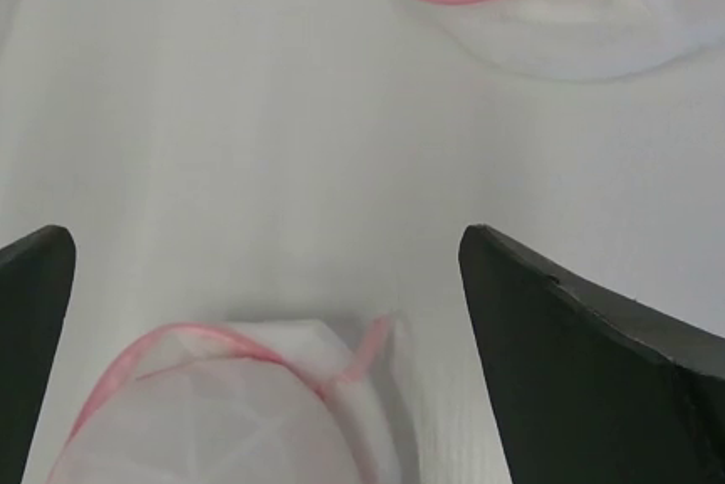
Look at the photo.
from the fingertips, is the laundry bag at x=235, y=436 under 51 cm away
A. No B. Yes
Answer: B
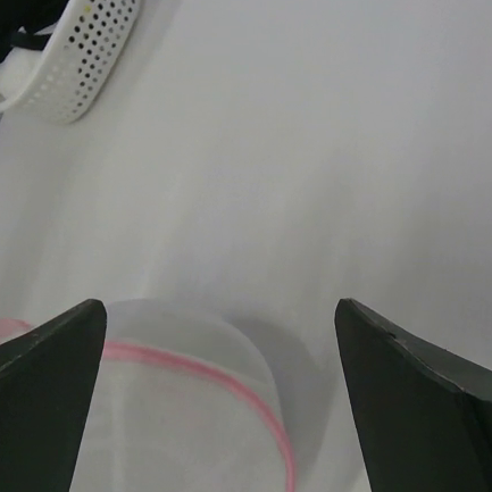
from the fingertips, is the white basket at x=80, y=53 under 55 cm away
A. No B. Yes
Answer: B
